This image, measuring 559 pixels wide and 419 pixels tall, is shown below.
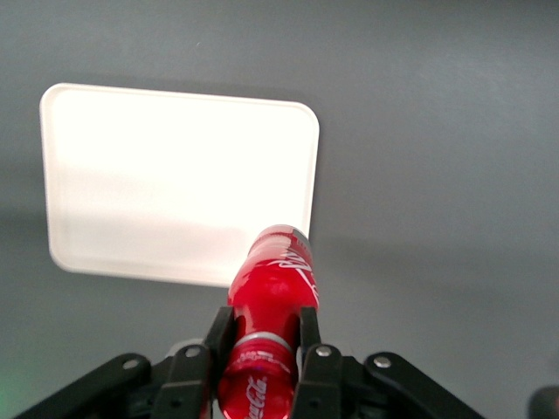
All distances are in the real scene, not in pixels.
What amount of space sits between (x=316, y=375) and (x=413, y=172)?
0.42 meters

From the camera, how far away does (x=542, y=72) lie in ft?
1.43

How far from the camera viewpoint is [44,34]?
43.8 cm

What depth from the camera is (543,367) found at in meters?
0.52

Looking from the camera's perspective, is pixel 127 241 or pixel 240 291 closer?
pixel 240 291

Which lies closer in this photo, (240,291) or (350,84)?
(240,291)

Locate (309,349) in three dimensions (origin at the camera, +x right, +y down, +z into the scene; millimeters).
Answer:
(9, 46, 111)

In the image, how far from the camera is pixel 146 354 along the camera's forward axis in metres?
0.53

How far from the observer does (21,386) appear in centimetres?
54.7

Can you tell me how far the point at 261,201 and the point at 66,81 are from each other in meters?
0.31

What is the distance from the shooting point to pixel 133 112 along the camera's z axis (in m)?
0.46

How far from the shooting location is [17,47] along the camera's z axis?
0.44 metres

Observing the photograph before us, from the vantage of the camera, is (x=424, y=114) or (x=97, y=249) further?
(x=97, y=249)

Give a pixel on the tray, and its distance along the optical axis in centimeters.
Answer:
[179, 188], 47.5 centimeters

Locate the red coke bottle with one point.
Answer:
[272, 287]

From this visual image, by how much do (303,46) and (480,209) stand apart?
333 mm

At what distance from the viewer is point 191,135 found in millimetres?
460

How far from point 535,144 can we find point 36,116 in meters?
0.69

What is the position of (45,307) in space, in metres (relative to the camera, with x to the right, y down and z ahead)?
(-0.369, 0.152, 0.518)
